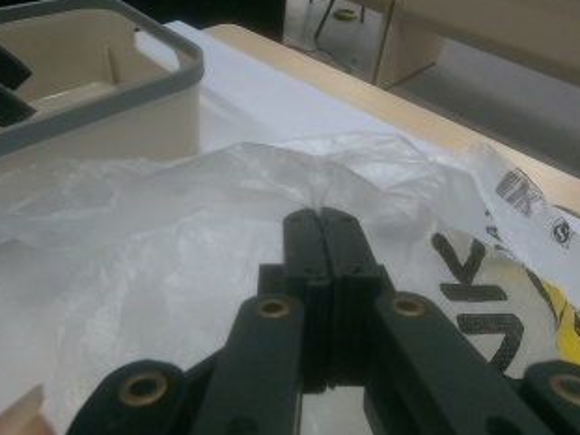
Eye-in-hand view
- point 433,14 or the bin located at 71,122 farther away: Point 433,14.
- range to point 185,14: 123.6 centimetres.
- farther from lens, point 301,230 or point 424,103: Point 424,103.
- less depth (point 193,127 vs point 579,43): Point 193,127.
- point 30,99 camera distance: 40.6 centimetres.
